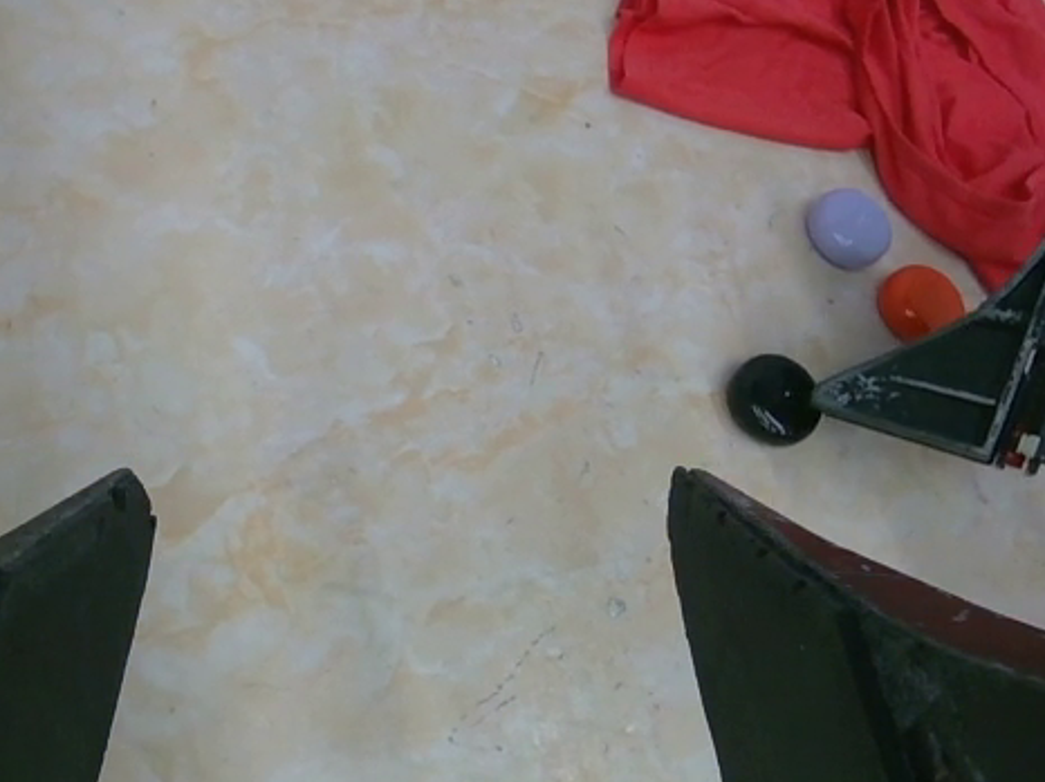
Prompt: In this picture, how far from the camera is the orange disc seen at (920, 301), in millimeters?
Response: 492mm.

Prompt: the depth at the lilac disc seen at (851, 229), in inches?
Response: 19.7in.

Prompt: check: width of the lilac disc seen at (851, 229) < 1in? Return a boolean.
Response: False

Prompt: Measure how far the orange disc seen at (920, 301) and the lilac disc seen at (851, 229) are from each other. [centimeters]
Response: 5.6cm.

